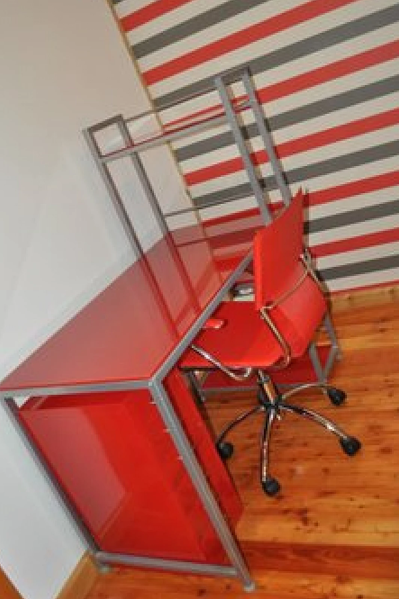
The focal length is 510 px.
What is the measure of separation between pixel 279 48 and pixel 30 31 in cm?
115

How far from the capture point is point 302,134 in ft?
8.41

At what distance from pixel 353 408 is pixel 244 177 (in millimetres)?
1343

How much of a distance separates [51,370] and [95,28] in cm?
175

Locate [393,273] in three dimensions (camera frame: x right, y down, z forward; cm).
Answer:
(105, -14, 275)

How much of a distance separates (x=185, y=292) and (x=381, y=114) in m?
1.37

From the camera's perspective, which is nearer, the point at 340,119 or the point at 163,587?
the point at 163,587

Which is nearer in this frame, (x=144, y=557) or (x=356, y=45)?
(x=144, y=557)

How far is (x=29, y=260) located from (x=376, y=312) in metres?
1.84

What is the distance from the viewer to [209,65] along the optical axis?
2581mm

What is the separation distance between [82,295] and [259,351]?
2.71ft

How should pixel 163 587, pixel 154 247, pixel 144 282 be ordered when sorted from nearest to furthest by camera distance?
pixel 163 587 < pixel 144 282 < pixel 154 247

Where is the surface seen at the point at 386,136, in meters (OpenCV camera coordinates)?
(0.91, -0.79, 2.43)

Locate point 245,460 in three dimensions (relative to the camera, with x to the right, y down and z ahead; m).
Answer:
(0.20, 0.69, 2.20)

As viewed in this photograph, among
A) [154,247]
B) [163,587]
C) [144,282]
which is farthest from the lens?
[154,247]

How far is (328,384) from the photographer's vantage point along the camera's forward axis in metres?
2.27

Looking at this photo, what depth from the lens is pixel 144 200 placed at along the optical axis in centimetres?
266

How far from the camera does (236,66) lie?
247 centimetres

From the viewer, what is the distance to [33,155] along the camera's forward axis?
2014 millimetres

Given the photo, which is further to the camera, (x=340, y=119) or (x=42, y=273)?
(x=340, y=119)

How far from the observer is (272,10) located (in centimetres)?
236

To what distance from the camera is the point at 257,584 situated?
168cm

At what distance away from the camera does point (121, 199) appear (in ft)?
7.97
